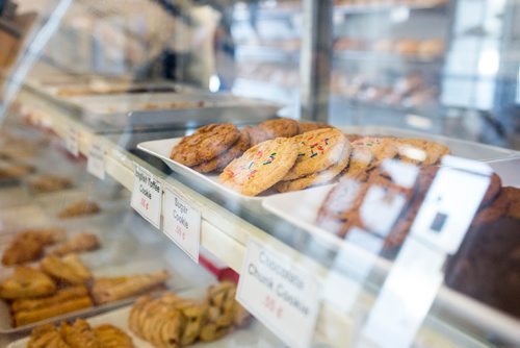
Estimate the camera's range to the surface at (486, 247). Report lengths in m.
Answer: 0.60 meters
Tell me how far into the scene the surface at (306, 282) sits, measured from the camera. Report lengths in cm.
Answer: 65 centimeters
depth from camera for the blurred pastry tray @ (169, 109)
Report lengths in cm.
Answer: 122 centimeters
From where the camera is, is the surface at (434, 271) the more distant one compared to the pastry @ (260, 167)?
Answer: no
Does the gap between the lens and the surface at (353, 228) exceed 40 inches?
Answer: no
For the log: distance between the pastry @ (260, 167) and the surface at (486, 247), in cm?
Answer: 27 centimeters
